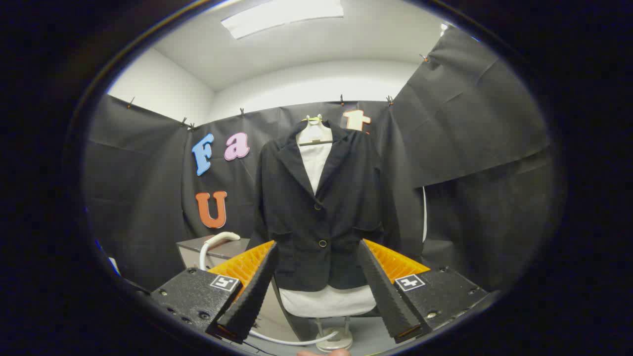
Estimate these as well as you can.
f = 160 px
what is distance between the spot at 198,244 and the spot at 240,100
(in centimeters) Answer in JSON.
Answer: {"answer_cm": 160.1}
I want to know how far the spot at 400,102 is from the spot at 256,146. (in centimeters) Answer in JSON.
Answer: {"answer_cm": 103.0}
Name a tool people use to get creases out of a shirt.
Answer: A clothes iron
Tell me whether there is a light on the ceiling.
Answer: Yes, there is a bright light panel on the ceiling.
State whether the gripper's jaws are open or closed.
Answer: Open
How far is the spot at 359,79 to the spot at 405,140 in centimeters? Answer in JSON.
Answer: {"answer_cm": 92.6}
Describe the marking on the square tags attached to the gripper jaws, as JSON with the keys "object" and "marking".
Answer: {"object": "square tags on the gripper jaws", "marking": "black and white pattern"}
